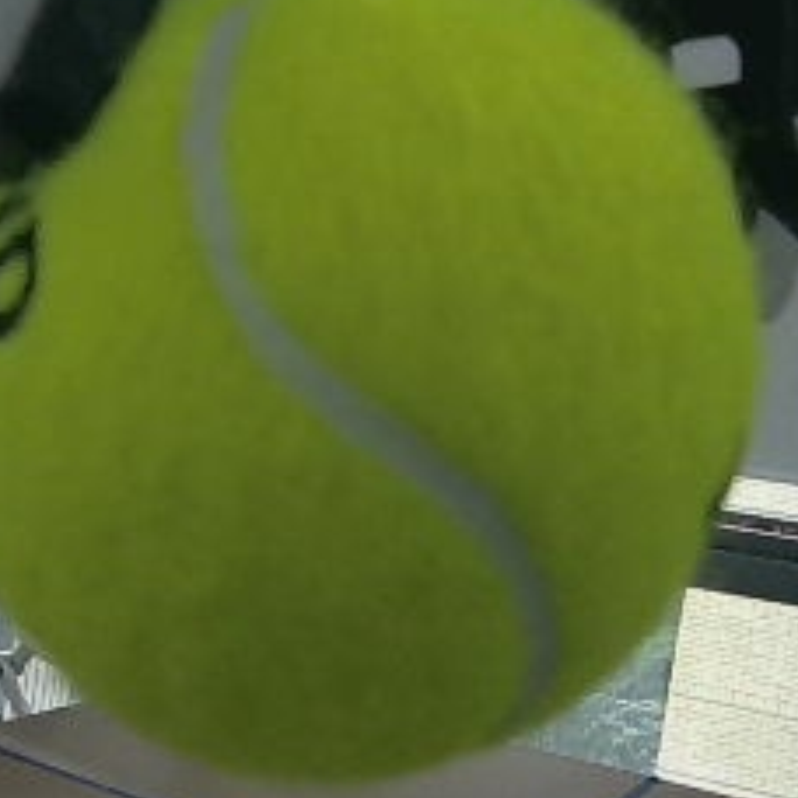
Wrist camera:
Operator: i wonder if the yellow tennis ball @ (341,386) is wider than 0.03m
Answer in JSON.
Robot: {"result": true}
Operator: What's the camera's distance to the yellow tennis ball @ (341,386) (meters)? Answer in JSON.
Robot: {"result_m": 0.110}
